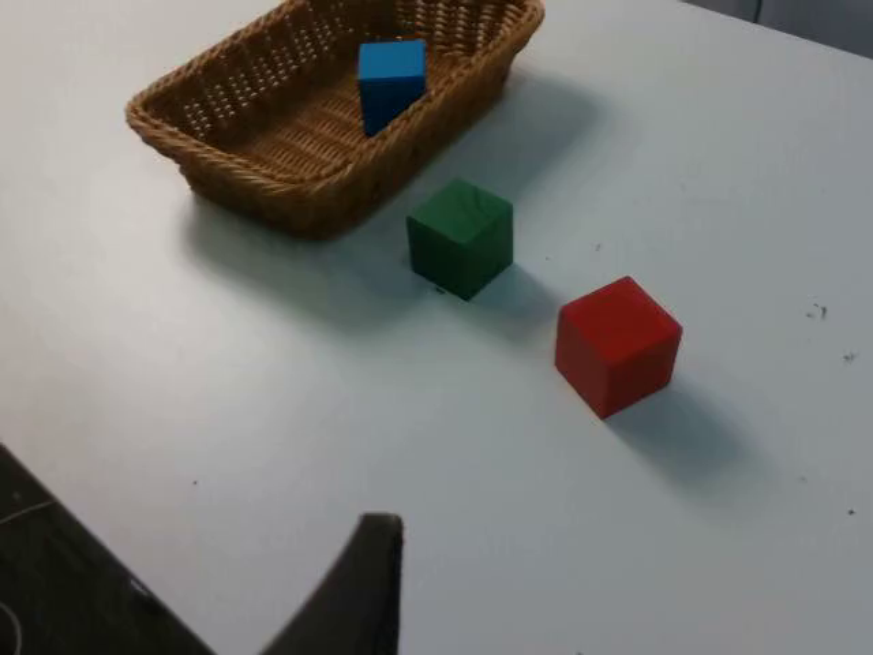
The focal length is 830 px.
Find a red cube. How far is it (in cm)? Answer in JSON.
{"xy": [617, 348], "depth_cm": 44.1}
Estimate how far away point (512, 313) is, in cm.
53.2
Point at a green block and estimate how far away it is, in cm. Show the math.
Pixel: (459, 232)
Edge pixels: (420, 274), (504, 200)
Size in pixels = sqrt((504 - 420)**2 + (274 - 200)**2) = 112 px
True size ~ 7.4 cm
Depth = focal length * true size / size in pixels = 830 * 7.4 / 112 = 54.8 cm
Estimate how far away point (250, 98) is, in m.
0.668
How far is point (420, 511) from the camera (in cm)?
44.2
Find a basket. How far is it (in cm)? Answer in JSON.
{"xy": [255, 119], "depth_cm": 67.1}
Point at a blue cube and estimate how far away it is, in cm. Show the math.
Pixel: (392, 64)
Edge pixels: (359, 88), (424, 88)
Size in pixels = 424 - 359 = 65 px
True size ~ 4.8 cm
Depth = focal length * true size / size in pixels = 830 * 4.8 / 65 = 61.3 cm
